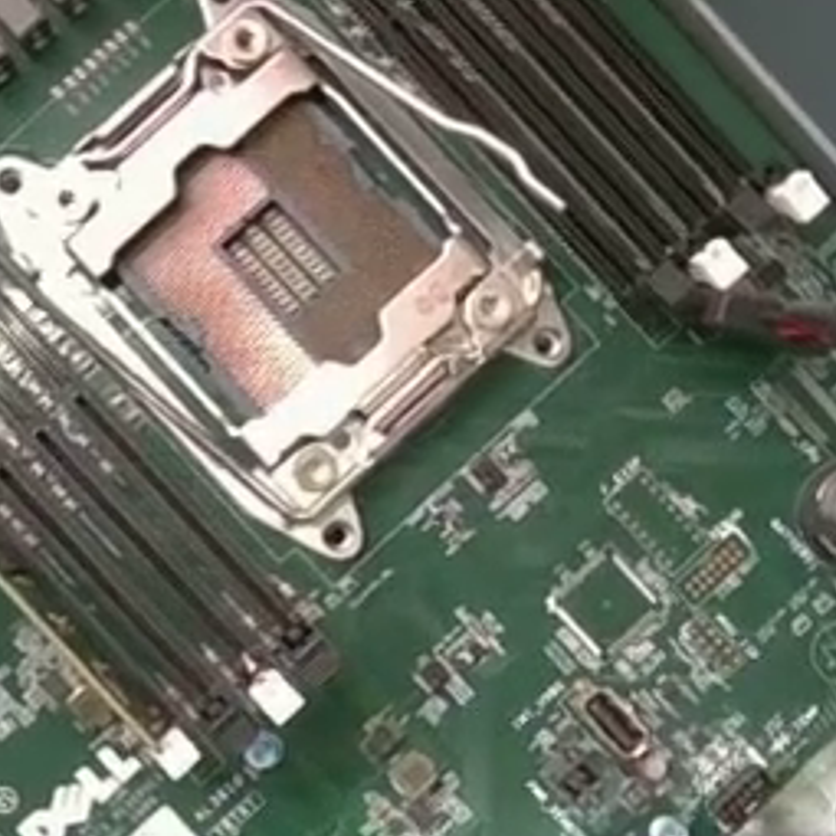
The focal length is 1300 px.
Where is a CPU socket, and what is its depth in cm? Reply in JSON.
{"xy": [267, 240], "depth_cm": 25.3}
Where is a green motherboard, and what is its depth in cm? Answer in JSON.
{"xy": [588, 552], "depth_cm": 25.7}
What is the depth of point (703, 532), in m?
0.258
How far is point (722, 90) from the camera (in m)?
0.257
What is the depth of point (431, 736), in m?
0.255
